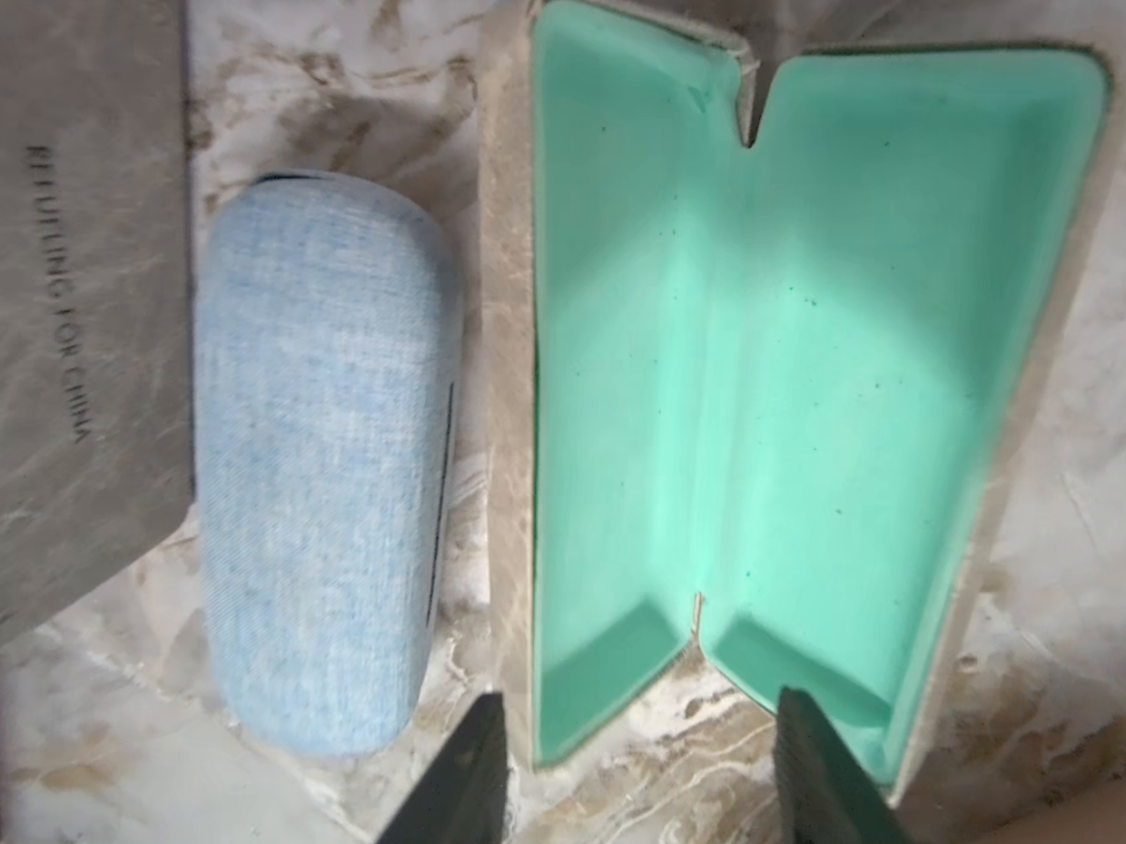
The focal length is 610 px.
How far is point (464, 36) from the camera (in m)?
0.151
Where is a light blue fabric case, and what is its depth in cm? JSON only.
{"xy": [327, 284], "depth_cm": 13.6}
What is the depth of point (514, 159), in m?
0.100
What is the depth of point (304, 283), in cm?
13.6
